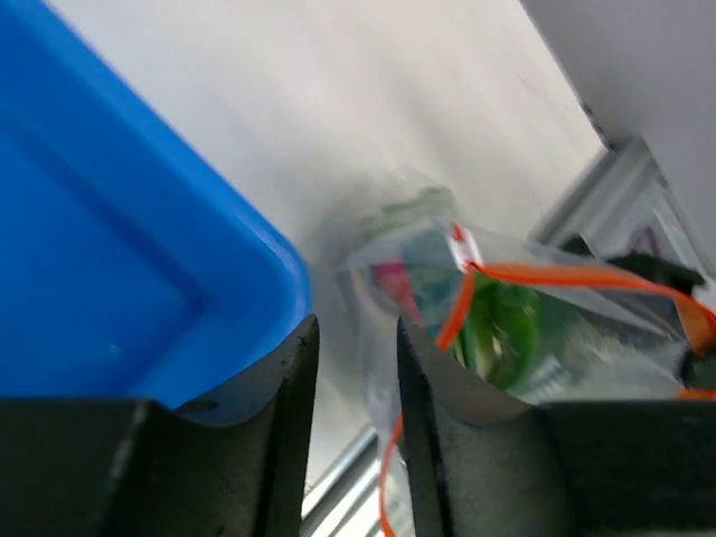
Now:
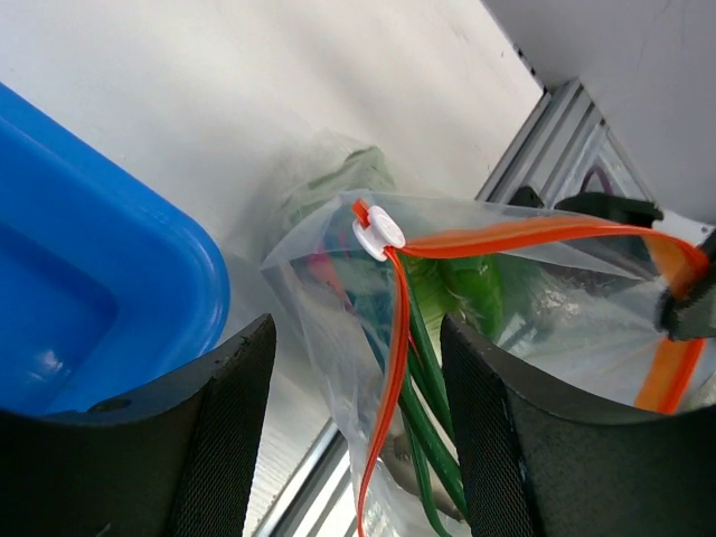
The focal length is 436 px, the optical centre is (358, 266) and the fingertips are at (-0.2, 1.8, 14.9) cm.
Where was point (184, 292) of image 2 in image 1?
[274, 292]
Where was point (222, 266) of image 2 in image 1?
[304, 272]
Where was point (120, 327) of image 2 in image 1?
[205, 316]
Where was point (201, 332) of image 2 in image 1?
[283, 327]
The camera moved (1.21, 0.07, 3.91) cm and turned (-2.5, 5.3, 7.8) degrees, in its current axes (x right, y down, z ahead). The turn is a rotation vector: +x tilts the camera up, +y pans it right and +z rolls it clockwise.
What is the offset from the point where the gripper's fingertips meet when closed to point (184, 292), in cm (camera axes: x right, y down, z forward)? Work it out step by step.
Same point in image 1: (274, 292)
Lens distortion: small
With the camera's turn undone = (274, 292) rotated by (2.5, -5.3, -7.8) degrees = (235, 288)
Disparity in x = 235 - 184 = 51 px
Pixels from centre = 235 - 358 = -123 px
Depth = (focal length * move right - pixels from centre * move ahead) / disparity = (436 * 1.21 - (-123) * 3.91) / 51 = (527.56 - (-480.93)) / 51 = 1008.49 / 51 = 19.8 cm
Right of the camera = (x - centre x) * depth / focal length = (184 - 358) * 19.8 / 436 = -7.9 cm
Down from the camera = (y - centre y) * depth / focal length = (292 - 266) * 19.8 / 436 = 1.2 cm
Offset = (right, down, depth) - fingertips = (-7.9, 1.2, 19.8) - (-0.2, 1.8, 14.9) = (-7.7, -0.6, 4.9) cm
Between the fingers? no
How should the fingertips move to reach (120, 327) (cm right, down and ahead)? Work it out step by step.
Same point in image 1: (205, 316)
Lens distortion: small
With the camera's turn undone = (205, 316) rotated by (2.5, -5.3, -7.8) degrees = (166, 322)
Disparity in x = 166 - 120 = 46 px
Pixels from centre = 166 - 358 = -192 px
Depth = (focal length * move right - pixels from centre * move ahead) / disparity = (436 * 1.21 - (-192) * 3.91) / 46 = (527.56 - (-750.72)) / 46 = 1278.28 / 46 = 27.8 cm
Right of the camera = (x - centre x) * depth / focal length = (120 - 358) * 27.8 / 436 = -15.2 cm
Down from the camera = (y - centre y) * depth / focal length = (327 - 266) * 27.8 / 436 = 3.9 cm
Offset = (right, down, depth) - fingertips = (-15.2, 3.9, 27.8) - (-0.2, 1.8, 14.9) = (-15.0, 2.1, 12.9) cm
Between the fingers? no
